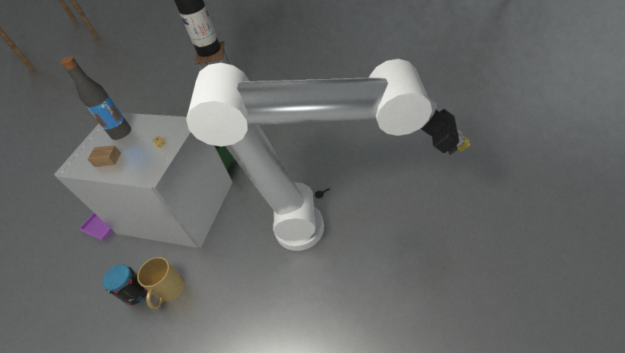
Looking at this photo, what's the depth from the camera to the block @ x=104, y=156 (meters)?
0.915
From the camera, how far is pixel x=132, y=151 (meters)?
0.959
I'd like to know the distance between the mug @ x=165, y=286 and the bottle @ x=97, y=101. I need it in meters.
0.496
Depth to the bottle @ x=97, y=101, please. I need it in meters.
0.906
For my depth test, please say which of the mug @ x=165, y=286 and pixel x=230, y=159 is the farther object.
pixel x=230, y=159
